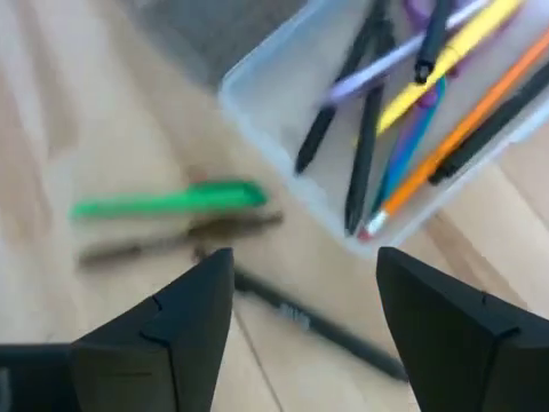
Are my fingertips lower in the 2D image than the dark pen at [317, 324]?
no
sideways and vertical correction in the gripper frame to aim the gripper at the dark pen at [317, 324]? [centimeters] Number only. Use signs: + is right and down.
[1.1, 7.8]
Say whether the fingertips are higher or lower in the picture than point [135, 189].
lower
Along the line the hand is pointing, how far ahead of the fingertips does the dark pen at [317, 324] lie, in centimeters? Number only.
7.4
